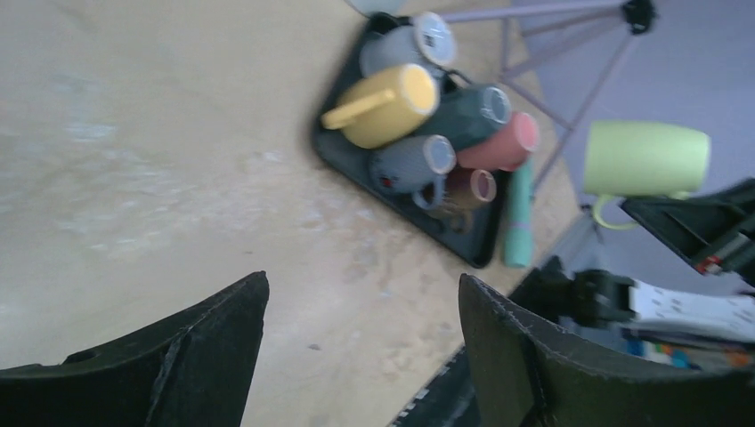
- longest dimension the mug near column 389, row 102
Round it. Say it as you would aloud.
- five inches
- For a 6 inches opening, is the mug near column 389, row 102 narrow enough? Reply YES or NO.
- YES
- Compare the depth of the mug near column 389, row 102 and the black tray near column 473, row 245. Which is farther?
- the black tray
